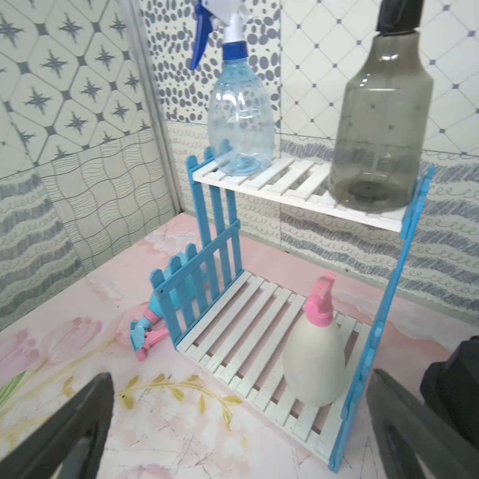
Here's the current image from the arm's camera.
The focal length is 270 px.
In top-left-origin pixel coordinates, is the y of the white bottle at x=313, y=353 minus the y of the light-blue spray bottle at x=242, y=125 positive or negative?
positive
Which word, left or right, makes 'the white bottle at x=313, y=353 is not to the ___ of the gripper' false from the camera's view?
right
